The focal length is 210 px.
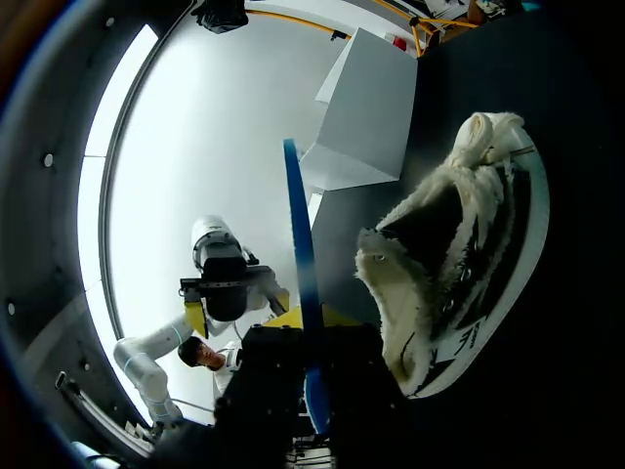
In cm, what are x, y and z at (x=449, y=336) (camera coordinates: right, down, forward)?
(7.6, 5.9, 8.7)

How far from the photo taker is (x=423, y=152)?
24.5cm

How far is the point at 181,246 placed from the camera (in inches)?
54.66

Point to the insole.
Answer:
(300, 245)

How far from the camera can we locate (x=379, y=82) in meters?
0.259

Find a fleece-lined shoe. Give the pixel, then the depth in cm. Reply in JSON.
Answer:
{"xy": [459, 245], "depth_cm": 7.9}

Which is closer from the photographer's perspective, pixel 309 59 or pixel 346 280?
pixel 346 280

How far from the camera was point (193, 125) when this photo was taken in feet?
3.939

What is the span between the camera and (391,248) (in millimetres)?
88

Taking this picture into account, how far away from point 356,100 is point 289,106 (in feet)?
4.308

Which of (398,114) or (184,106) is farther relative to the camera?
(184,106)

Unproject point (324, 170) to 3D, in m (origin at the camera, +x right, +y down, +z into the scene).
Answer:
(0.020, -0.121, 0.386)

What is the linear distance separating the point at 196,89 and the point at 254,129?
0.648 m

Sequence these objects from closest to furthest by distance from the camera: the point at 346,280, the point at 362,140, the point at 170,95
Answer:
the point at 362,140 → the point at 346,280 → the point at 170,95

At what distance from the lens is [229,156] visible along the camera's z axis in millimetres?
1326

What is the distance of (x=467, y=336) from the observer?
0.087 metres

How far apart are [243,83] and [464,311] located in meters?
1.737

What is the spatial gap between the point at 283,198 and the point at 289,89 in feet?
2.826

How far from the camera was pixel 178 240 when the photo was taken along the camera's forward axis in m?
1.374
